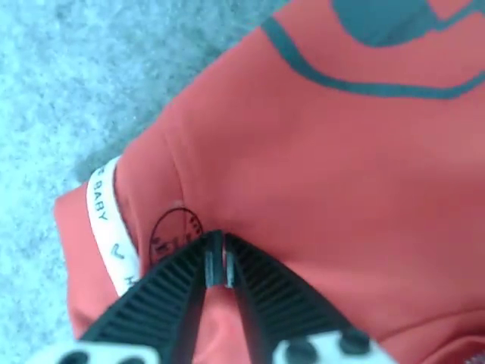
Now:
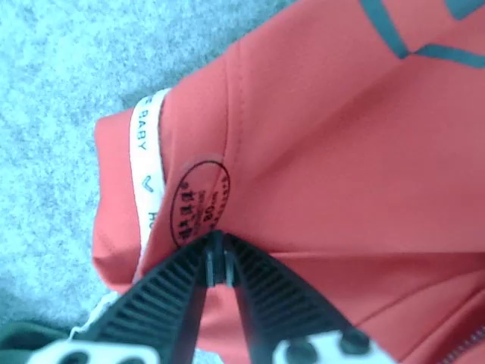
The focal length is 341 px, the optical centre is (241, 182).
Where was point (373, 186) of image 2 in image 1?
[307, 269]
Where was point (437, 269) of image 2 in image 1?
[384, 328]
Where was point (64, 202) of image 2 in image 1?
[37, 324]
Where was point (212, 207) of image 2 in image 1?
hidden
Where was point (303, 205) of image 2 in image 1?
hidden
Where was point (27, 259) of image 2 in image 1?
out of view
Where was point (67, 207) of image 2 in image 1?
[41, 328]
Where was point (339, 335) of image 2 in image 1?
on the gripper
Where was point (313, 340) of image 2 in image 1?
on the gripper
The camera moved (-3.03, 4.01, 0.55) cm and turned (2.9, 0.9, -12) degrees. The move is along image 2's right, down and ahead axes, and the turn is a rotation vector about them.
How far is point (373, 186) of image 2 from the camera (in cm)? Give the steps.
In image 1: (307, 269)
Lens distortion: small
With the camera's turn undone = (307, 269) rotated by (-2.9, -0.9, 12) degrees = (281, 299)
Disparity in y = 299 - 186 = 113 px
Pixels from centre = 299 - 182 = 117 px
Depth = (focal length · move down - pixels from centre · move ahead) / disparity = (341 · 4.01 - 117 · 0.55) / 113 = (1367.41 - 64.35) / 113 = 1303.06 / 113 = 11.5 cm
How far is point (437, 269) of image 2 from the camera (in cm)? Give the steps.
In image 1: (384, 328)
Lens distortion: small
With the camera's turn undone = (384, 328) rotated by (-2.9, -0.9, 12) degrees = (345, 375)
Disparity in y = 375 - 269 = 106 px
Pixels from centre = 375 - 182 = 193 px
Depth = (focal length · move down - pixels from centre · move ahead) / disparity = (341 · 4.01 - 193 · 0.55) / 106 = (1367.41 - 106.15) / 106 = 1261.26 / 106 = 11.9 cm
